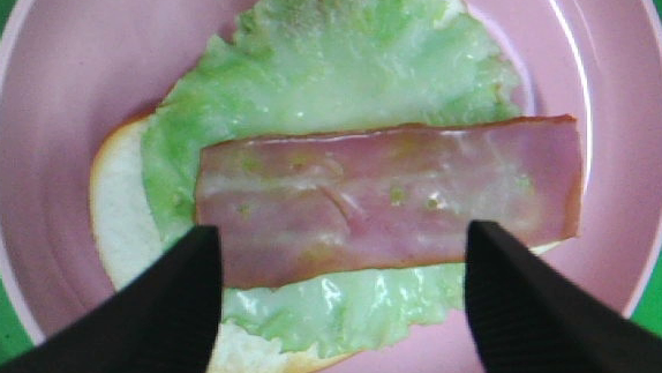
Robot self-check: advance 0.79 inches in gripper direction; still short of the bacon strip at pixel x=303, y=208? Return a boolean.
true

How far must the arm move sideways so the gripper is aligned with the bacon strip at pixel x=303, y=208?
1.0 centimetres left

